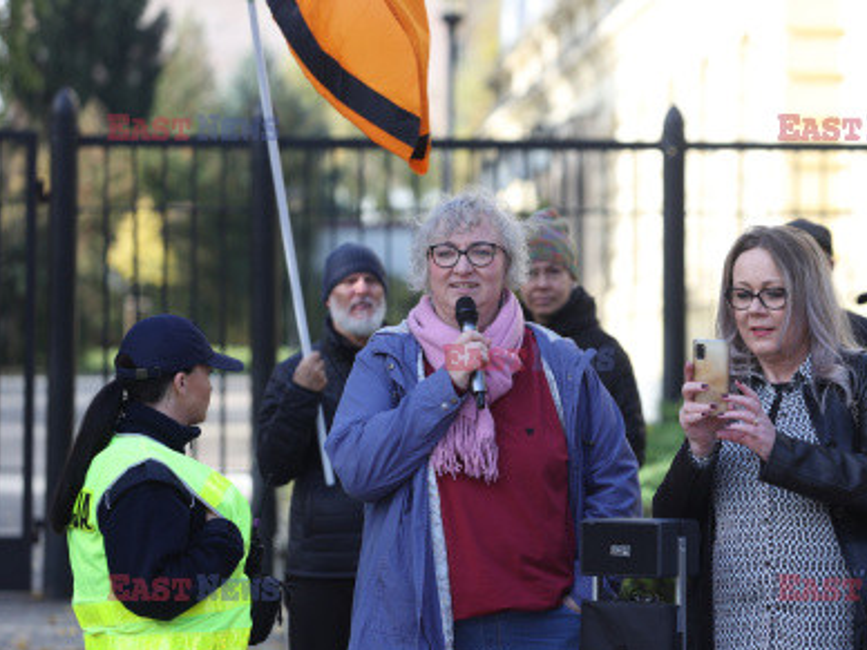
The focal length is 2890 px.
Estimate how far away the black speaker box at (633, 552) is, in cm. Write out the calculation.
Opposite edges: (580, 547), (700, 549)
Actual span ≈ 26.8 cm
Apparent span = sqrt((700 - 580)^2 + (549 - 547)^2) = 120 px
Depth = focal length * actual span / apparent span = 2890 * 26.8 / 120 = 645.4 cm
